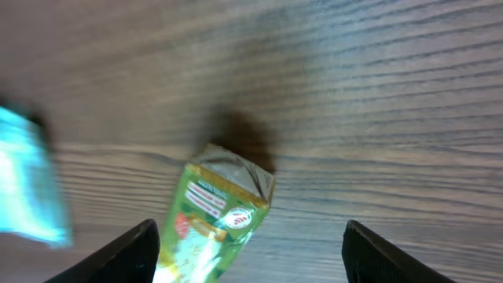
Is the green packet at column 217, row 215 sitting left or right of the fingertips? The green packet at column 217, row 215? left.
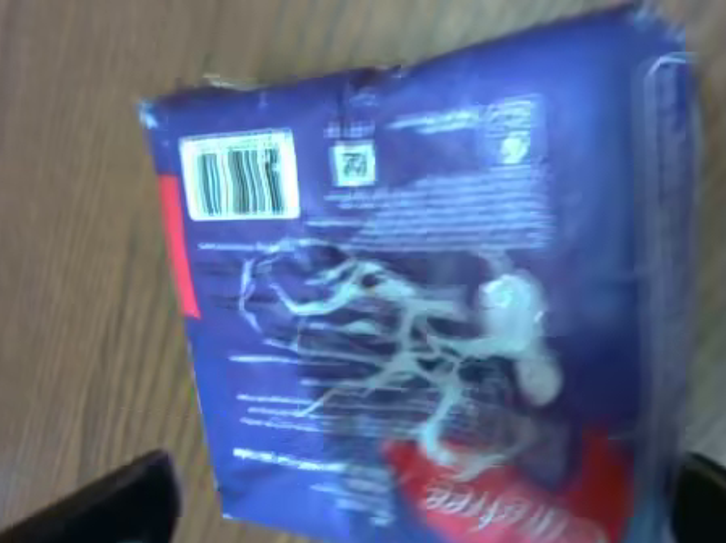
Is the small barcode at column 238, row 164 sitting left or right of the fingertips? The small barcode at column 238, row 164? left.
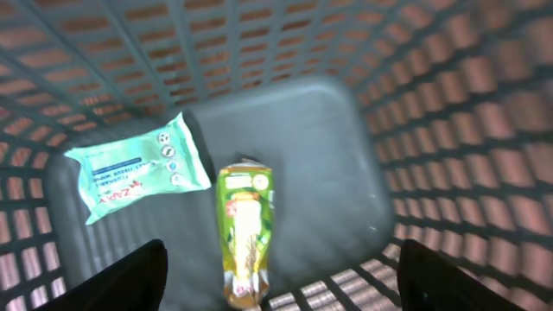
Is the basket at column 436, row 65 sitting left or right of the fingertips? The basket at column 436, row 65? right.
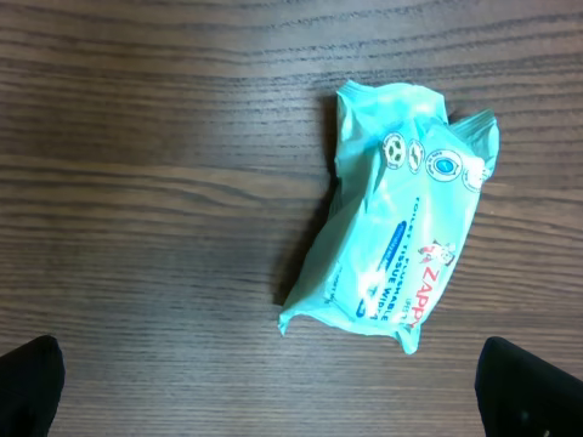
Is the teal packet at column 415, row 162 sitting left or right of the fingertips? The teal packet at column 415, row 162? right.
